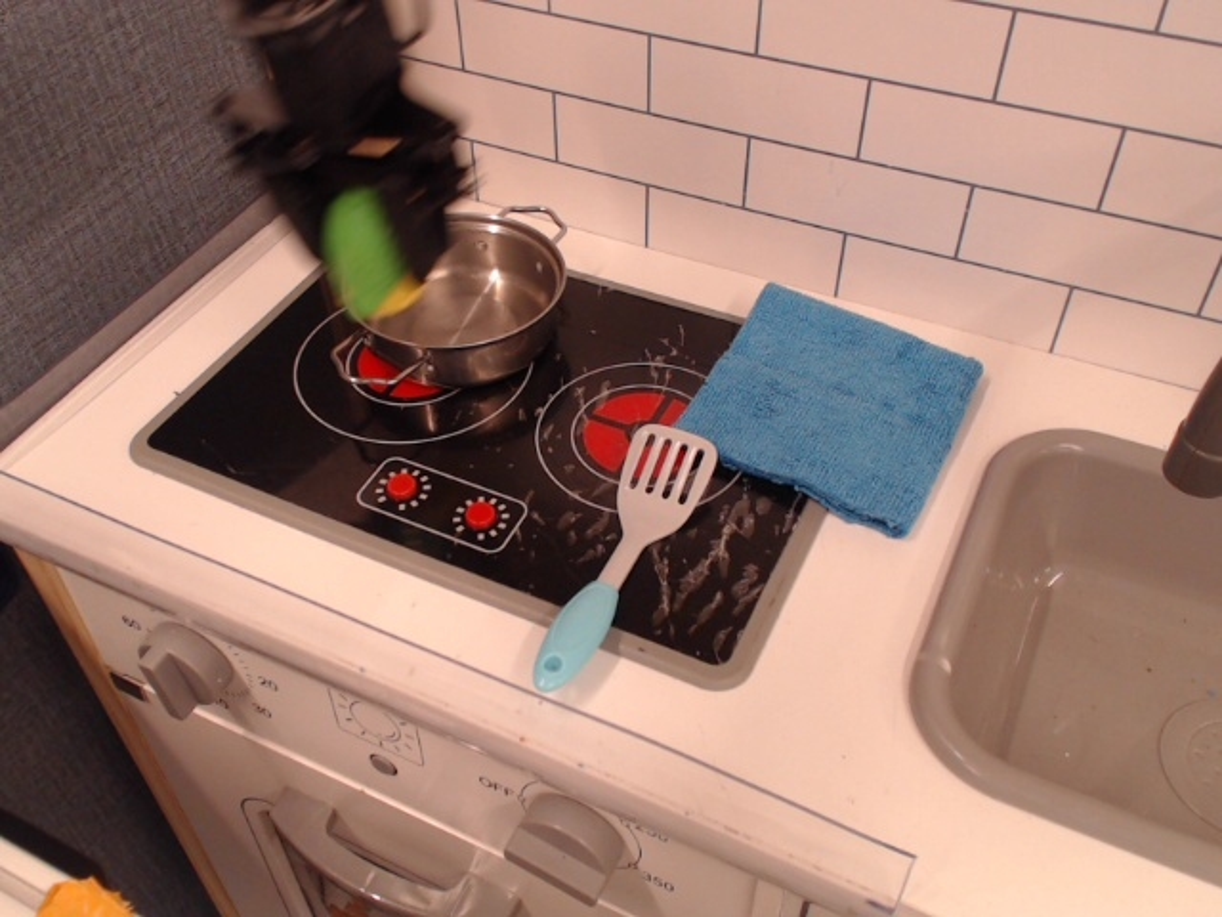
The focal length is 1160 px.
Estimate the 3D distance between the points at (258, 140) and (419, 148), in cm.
7.4
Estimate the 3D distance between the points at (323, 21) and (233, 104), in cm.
7.5
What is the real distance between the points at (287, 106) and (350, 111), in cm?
2.2
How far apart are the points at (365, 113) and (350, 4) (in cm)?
3.7
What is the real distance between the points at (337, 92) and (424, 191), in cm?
4.6
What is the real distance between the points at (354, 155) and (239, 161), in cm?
5.1
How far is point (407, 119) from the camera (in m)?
0.407
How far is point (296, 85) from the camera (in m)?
0.393
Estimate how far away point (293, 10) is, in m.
0.371
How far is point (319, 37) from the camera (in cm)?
37.8
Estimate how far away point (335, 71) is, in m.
0.389
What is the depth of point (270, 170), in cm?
42.9
